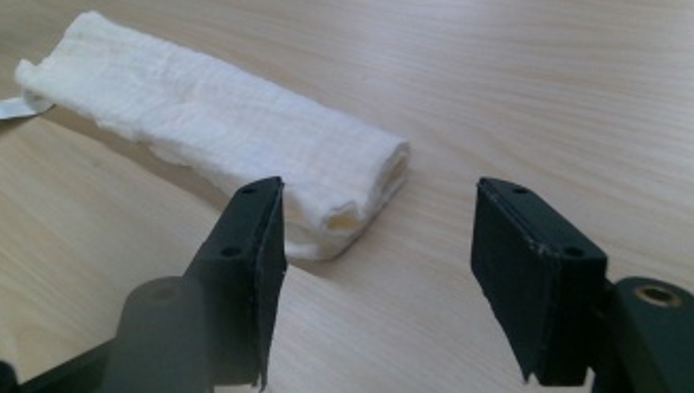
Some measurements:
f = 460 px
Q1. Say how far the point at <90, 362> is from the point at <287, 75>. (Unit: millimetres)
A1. 246 mm

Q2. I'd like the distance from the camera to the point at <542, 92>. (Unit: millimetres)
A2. 243 mm

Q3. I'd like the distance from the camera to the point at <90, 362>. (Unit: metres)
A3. 0.061 m

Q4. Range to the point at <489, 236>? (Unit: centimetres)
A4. 9.2 cm

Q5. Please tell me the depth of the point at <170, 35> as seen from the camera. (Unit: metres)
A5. 0.347 m

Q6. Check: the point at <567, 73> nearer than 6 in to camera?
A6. No

